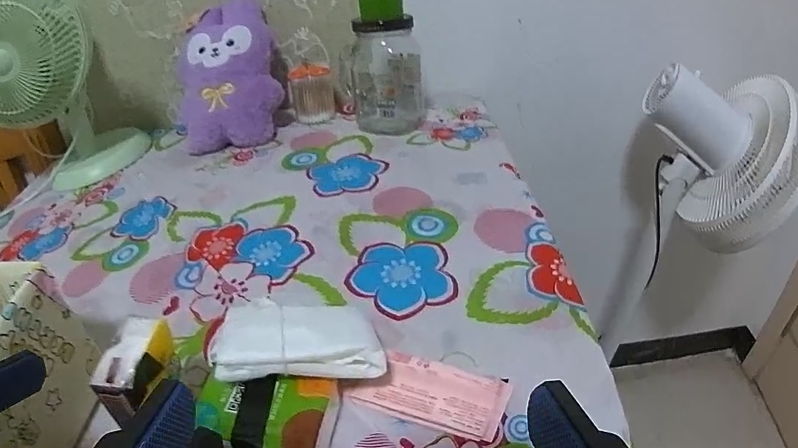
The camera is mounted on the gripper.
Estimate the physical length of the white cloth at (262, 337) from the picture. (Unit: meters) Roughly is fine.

0.09

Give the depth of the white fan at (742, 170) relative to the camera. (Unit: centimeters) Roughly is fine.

43

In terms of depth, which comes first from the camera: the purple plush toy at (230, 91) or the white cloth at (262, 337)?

white cloth

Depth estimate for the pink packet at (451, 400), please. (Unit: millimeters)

229

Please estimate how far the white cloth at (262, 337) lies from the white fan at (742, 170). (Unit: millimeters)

610

